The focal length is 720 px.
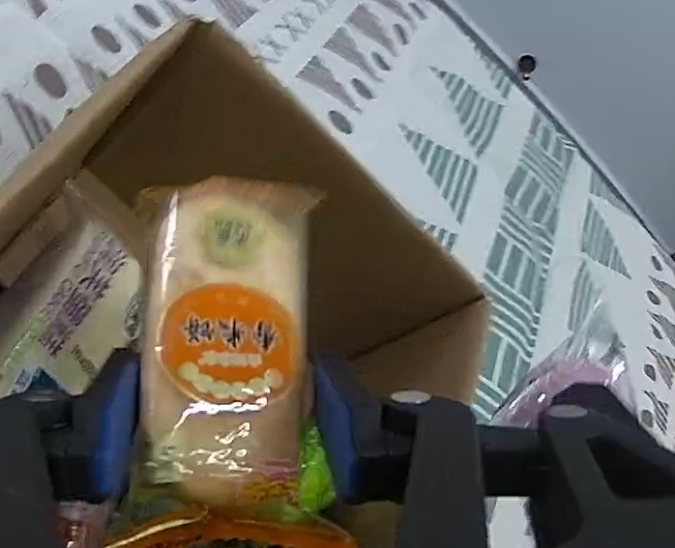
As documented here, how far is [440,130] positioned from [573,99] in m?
1.180

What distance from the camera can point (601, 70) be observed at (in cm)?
145.8

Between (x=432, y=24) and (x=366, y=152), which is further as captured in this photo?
(x=432, y=24)

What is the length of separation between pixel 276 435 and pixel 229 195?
0.048m

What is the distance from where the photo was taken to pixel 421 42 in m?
0.515

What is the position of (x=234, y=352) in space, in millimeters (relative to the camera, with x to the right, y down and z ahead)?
(-18, 14, 130)

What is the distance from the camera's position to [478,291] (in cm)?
25.9

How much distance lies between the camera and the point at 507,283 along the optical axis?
1.486 feet

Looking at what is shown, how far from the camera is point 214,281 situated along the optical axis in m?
0.134

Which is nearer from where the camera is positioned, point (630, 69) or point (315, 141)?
point (315, 141)

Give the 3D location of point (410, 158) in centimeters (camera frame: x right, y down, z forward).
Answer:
(4.6, -7.0, 44.2)

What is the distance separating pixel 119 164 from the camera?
10.47 inches

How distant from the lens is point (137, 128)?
0.252 metres

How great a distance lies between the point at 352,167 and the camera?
0.240m

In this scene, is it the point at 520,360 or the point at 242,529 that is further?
the point at 520,360

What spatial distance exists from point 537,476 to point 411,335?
181mm

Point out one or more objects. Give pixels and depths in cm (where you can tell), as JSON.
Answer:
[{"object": "open cardboard box", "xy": [287, 168]}, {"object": "pale packet", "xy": [84, 313], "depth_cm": 20.9}, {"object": "orange-labelled rice cracker packet", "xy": [229, 303], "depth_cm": 13.3}]
